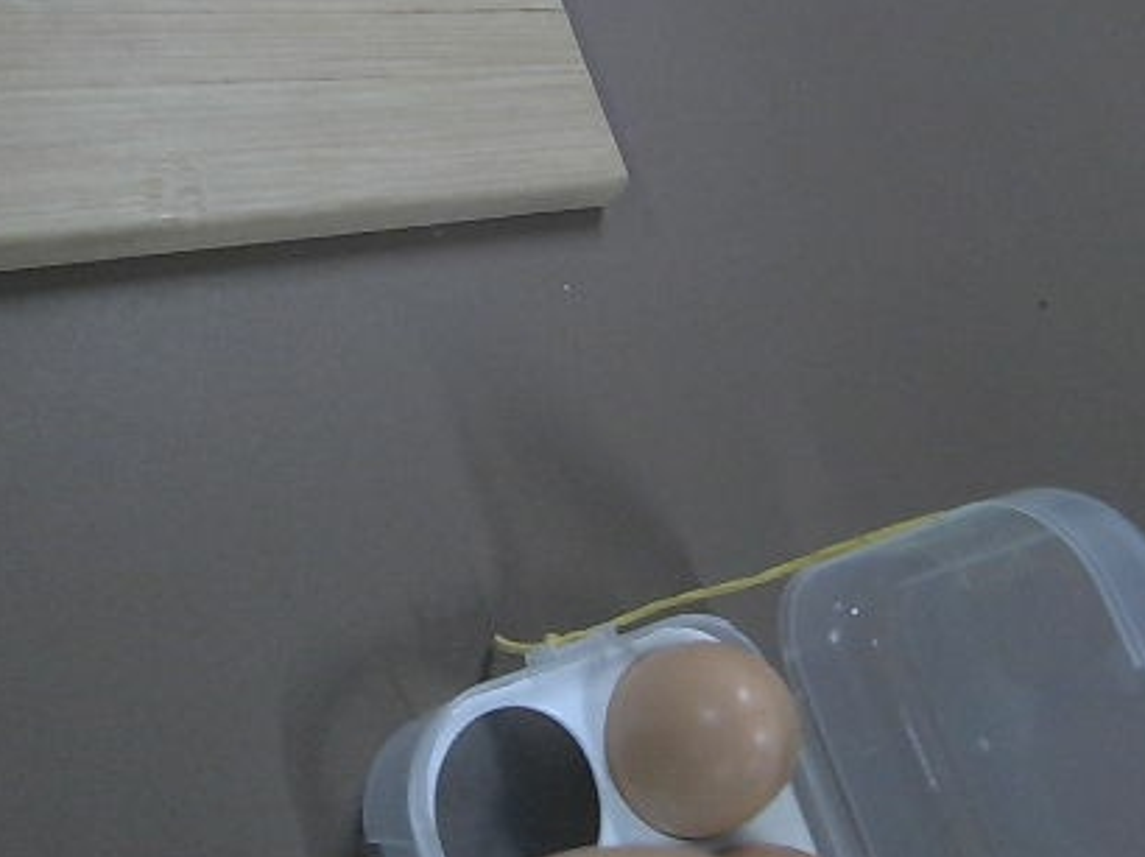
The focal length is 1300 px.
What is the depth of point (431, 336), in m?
0.361
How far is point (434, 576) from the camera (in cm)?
32.9
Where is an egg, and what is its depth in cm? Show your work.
Pixel: (702, 718)
Edge pixels: (604, 739), (797, 739)
Apparent size = 797 - 604 = 193 px
True size ≈ 4.2 cm
Distance = focal length × true size / apparent size = 1300 × 4.2 / 193 = 28.3 cm
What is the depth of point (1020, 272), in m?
0.491
